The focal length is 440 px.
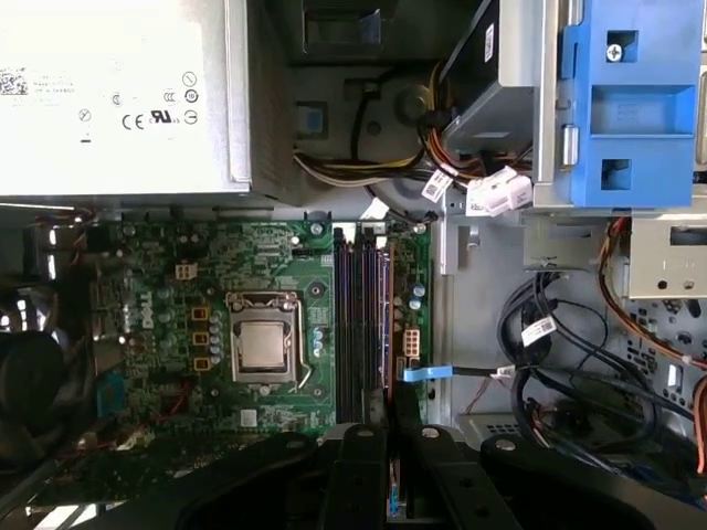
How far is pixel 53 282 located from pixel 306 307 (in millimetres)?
152

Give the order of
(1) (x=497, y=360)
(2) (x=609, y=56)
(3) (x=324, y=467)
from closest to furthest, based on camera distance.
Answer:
(3) (x=324, y=467) → (2) (x=609, y=56) → (1) (x=497, y=360)

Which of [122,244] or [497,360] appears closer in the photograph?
[122,244]

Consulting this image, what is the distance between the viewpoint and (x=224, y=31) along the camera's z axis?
0.516 ft

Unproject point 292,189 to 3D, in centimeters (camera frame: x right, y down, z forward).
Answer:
(-3.9, -5.1, 27.5)

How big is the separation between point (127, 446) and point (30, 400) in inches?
4.62

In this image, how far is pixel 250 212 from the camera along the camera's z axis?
0.308 m

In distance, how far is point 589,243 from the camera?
26.6 centimetres

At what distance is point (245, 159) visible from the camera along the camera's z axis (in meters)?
0.162

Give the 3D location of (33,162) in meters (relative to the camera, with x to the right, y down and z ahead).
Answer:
(-0.120, -0.040, 0.161)

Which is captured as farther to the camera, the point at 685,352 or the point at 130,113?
the point at 685,352

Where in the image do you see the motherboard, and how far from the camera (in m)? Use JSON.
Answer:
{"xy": [166, 276], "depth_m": 0.306}

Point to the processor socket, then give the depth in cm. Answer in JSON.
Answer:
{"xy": [263, 345], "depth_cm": 31.1}

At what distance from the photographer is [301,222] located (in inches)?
12.09

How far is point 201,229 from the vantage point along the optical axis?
1.007 feet

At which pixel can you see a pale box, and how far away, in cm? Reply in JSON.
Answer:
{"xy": [112, 98], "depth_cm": 15.9}

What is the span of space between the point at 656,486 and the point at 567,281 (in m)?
0.144

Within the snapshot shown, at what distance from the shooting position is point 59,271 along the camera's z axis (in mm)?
259

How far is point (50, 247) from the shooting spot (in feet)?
0.833

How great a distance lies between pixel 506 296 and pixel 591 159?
0.624 feet
